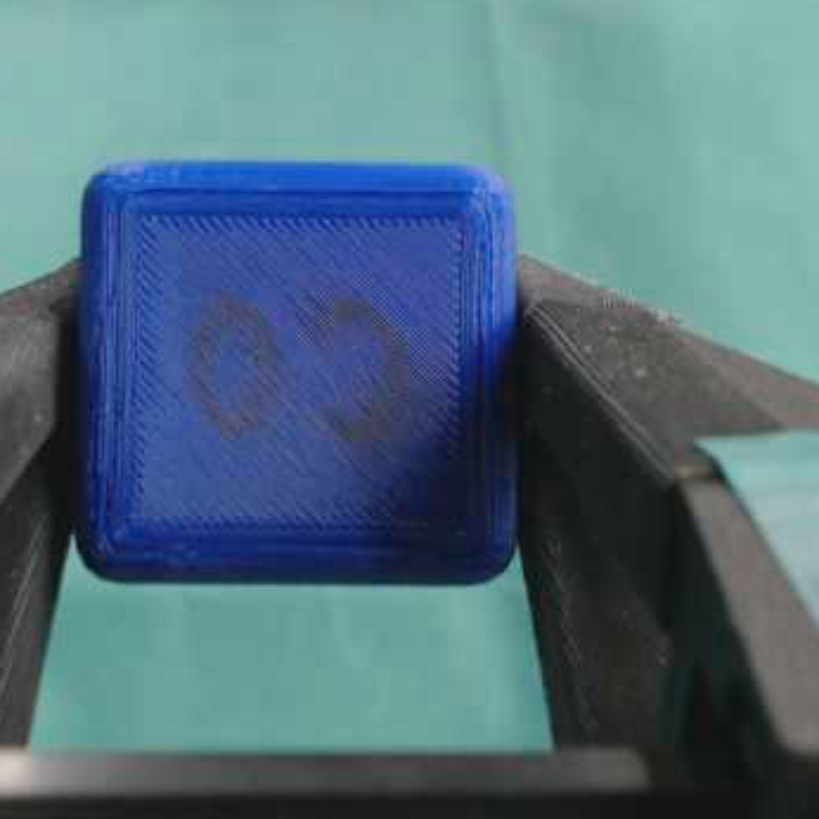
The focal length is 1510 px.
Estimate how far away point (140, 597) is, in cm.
43.8
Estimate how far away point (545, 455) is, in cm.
14.3
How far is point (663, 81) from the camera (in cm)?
56.0
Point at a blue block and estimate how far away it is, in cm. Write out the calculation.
Pixel: (299, 323)
Opposite edges: (297, 166), (297, 581)
Size in pixels = 581 - 166 = 415 px
Physical size ~ 4.4 cm
Depth = focal length * physical size / size in pixels = 1510 * 4.4 / 415 = 16.0 cm
